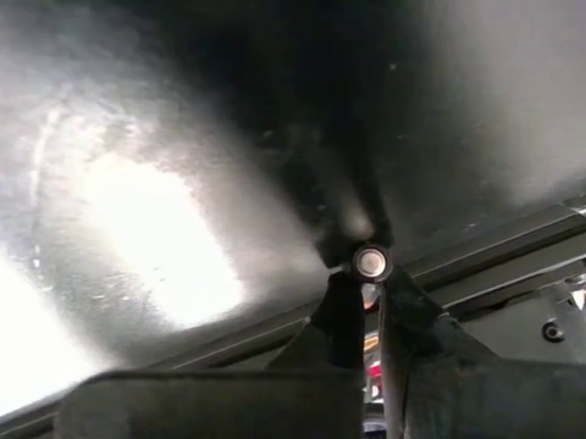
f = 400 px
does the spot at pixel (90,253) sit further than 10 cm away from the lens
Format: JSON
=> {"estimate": false}
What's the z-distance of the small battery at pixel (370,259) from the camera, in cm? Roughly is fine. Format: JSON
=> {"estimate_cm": 11}
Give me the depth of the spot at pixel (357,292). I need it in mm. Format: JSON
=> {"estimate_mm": 92}
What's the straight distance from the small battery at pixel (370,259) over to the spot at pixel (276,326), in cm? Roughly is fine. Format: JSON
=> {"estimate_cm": 5}
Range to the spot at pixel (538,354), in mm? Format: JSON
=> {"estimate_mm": 112}
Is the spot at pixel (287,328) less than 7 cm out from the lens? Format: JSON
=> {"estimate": false}
